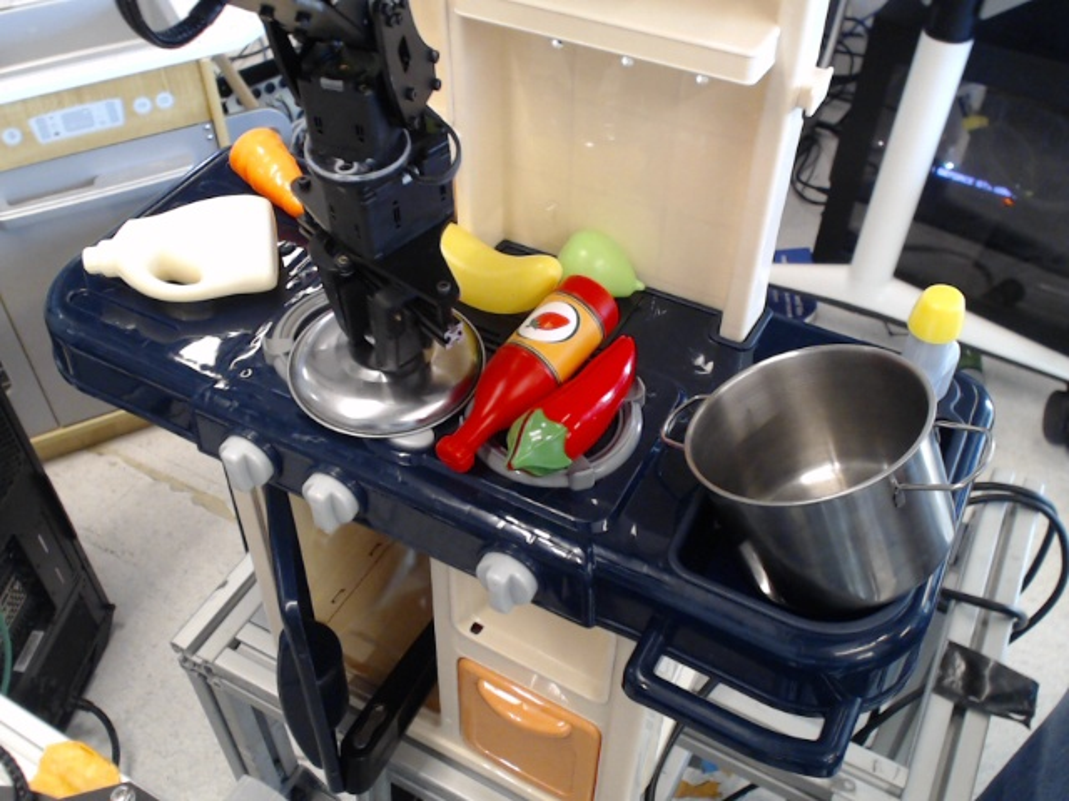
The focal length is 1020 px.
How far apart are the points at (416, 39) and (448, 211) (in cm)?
7.9
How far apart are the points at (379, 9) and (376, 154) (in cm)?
5.9
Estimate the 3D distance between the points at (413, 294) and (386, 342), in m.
0.029
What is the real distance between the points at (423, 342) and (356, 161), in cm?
10.0
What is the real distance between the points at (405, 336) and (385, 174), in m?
0.075
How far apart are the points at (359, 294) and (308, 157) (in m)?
0.090
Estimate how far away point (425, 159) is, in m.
0.393
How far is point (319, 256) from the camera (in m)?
0.434
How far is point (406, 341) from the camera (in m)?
0.426
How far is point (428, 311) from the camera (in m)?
0.414
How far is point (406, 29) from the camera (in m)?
0.349
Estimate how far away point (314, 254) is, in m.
0.436
